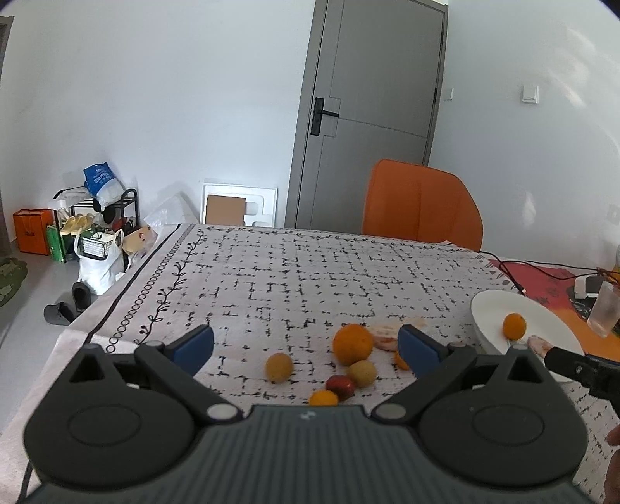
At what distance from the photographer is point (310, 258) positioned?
1.552ft

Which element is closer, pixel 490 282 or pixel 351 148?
pixel 490 282

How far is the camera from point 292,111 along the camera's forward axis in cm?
151.6

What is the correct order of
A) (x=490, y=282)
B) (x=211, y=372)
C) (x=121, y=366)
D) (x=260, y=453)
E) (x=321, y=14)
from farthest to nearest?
(x=321, y=14)
(x=490, y=282)
(x=211, y=372)
(x=121, y=366)
(x=260, y=453)

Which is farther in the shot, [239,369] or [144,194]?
[144,194]

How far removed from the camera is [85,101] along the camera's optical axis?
1270mm

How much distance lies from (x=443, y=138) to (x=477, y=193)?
0.505m

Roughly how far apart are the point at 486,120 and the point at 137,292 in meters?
1.543

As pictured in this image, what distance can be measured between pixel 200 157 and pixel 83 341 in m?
1.580

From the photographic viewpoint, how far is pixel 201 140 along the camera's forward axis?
1536 millimetres

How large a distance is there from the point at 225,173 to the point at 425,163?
4.187 ft

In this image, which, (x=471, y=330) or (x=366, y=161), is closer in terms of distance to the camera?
(x=471, y=330)

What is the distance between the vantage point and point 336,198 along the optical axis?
5.813 feet

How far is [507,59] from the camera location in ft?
2.811

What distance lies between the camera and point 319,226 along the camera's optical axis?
1842 mm

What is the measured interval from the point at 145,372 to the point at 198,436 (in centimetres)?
4.0

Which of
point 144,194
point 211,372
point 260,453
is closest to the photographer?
point 260,453

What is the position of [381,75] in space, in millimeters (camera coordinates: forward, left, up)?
(1451, -452, 1110)

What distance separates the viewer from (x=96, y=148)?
4.707 feet

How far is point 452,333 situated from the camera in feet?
1.094

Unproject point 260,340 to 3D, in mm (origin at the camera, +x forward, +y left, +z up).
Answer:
(289, 49, -84)

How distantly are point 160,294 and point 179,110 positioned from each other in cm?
155.7

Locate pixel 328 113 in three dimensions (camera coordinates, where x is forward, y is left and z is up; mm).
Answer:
(1536, -126, 856)
